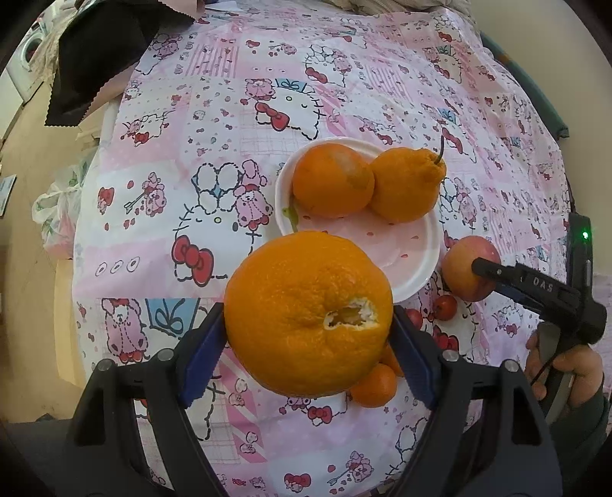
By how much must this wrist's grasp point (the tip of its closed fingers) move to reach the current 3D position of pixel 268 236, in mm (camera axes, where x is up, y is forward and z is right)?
(42, 91, -37)

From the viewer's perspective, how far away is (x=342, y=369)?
3.16 inches

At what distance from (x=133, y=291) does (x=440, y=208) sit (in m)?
0.39

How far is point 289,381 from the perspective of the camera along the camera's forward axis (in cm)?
8.0

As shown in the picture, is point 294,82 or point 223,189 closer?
point 223,189

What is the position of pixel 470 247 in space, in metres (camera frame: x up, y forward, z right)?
(-0.003, 0.226, 0.188)

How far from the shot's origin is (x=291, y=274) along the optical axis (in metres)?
0.09

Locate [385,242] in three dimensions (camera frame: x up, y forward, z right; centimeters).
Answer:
(0.3, 26.4, 9.1)

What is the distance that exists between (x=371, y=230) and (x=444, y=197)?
0.510 feet

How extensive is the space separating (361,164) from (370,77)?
0.31 metres

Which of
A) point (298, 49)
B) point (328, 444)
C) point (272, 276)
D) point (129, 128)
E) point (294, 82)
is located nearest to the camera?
point (272, 276)

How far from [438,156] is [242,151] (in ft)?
0.69

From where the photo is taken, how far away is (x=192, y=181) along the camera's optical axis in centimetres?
22.3

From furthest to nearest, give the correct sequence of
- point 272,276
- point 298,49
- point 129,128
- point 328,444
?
point 298,49, point 129,128, point 328,444, point 272,276

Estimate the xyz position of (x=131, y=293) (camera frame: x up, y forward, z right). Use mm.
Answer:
(-43, 165, -158)

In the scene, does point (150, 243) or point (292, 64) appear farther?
point (292, 64)

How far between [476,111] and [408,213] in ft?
1.84

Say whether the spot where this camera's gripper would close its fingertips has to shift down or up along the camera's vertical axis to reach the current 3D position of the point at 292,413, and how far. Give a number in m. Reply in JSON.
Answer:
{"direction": "down", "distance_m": 0.120}

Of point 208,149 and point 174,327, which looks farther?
point 208,149

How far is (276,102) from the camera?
28.5cm

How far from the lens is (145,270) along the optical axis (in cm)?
17.5

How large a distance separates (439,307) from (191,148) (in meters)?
0.34

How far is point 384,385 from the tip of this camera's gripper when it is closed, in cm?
12.0

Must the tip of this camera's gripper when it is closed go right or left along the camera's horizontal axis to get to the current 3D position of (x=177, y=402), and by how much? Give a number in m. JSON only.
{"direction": "left", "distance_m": 0.038}

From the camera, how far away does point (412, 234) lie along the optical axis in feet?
0.89

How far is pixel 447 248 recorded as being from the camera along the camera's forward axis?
0.29 metres

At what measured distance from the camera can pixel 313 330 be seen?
8.1cm
